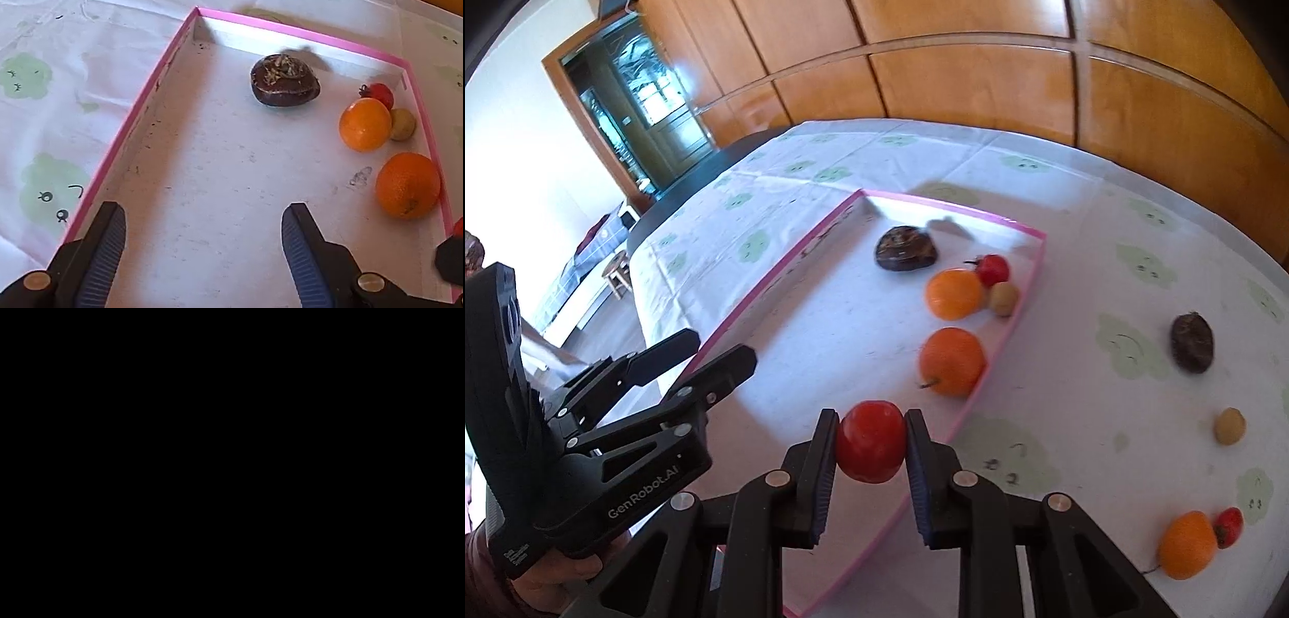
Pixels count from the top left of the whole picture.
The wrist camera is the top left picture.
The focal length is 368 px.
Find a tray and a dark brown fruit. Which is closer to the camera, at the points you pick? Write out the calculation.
Tray: at (140, 109), depth ≈ 21.0 cm
Dark brown fruit: at (284, 81), depth ≈ 24.1 cm
Depths: 21.0 < 24.1
Closer: tray
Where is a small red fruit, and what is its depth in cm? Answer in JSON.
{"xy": [380, 93], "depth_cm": 24.6}
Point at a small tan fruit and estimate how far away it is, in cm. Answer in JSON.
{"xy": [402, 124], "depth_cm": 22.9}
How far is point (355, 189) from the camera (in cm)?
20.9
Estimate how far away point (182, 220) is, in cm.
18.7
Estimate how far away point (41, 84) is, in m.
0.262
